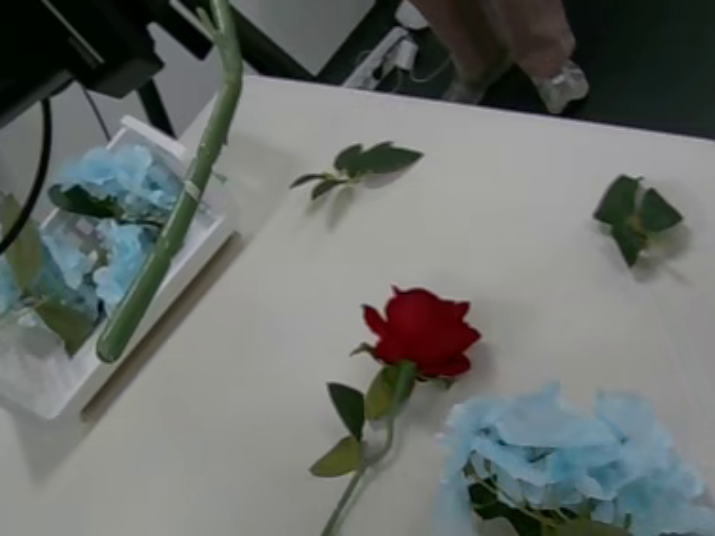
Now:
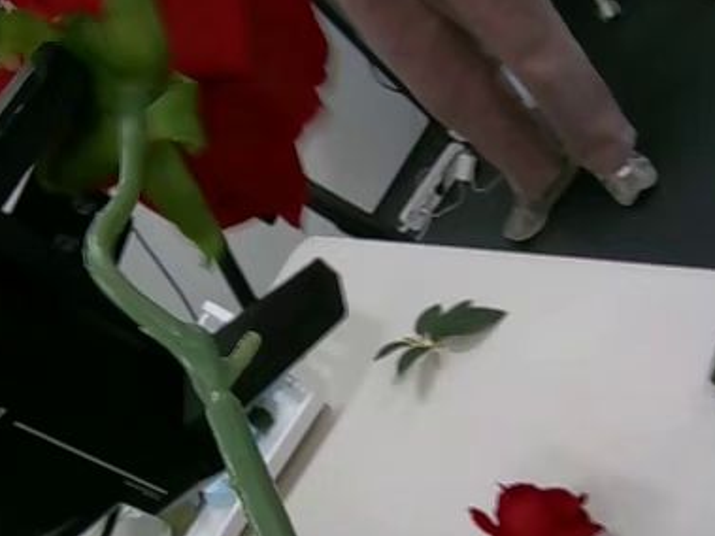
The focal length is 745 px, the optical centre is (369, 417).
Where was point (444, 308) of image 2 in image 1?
[364, 148]
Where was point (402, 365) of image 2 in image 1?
[316, 193]
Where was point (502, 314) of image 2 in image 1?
[419, 155]
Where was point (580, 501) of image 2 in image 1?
[462, 311]
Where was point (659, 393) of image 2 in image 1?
[548, 228]
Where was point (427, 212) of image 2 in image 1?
hidden
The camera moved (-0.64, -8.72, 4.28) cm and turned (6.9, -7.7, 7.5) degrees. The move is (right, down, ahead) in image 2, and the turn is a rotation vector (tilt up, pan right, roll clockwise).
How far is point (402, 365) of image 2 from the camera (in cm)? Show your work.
In image 1: (316, 193)
Lens distortion: small
Without the rotation = (316, 193) rotated by (-6.9, 7.7, -7.5) degrees = (394, 290)
Parallax in y = 290 - 365 = -75 px
Pixels from centre = 290 - 417 = -127 px
Depth = (focal length × move down - pixels from centre × move ahead) / parallax = (745 × (-8.72) - (-127) × 4.28) / (-75) = (-6496.4 - (-543.56)) / (-75) = -5952.84 / (-75) = 79.4 cm
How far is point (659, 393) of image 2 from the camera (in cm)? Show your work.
In image 1: (548, 228)
Lens distortion: small
Without the rotation = (548, 228) rotated by (-6.9, 7.7, -7.5) degrees = (631, 287)
Parallax in y = 287 - 393 = -106 px
Pixels from centre = 287 - 417 = -130 px
Depth = (focal length × move down - pixels from centre × move ahead) / parallax = (745 × (-8.72) - (-130) × 4.28) / (-106) = (-6496.4 - (-556.4)) / (-106) = -5940 / (-106) = 56.0 cm
